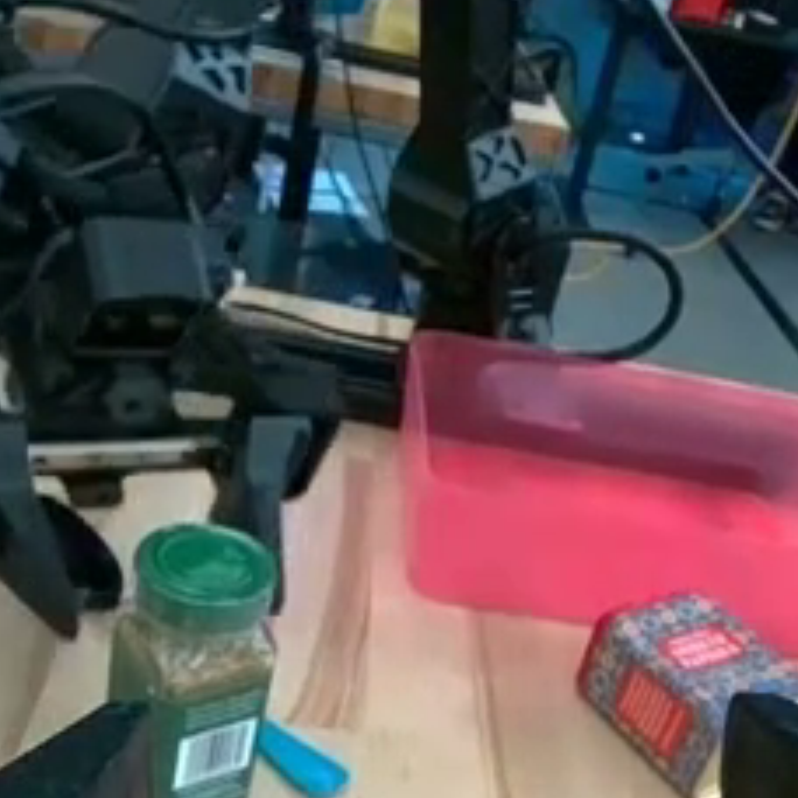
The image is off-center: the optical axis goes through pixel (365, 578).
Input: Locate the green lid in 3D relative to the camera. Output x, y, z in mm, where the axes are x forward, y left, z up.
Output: 350, 47, 0
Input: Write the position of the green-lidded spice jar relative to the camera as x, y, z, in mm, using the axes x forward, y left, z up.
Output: 347, 49, -27
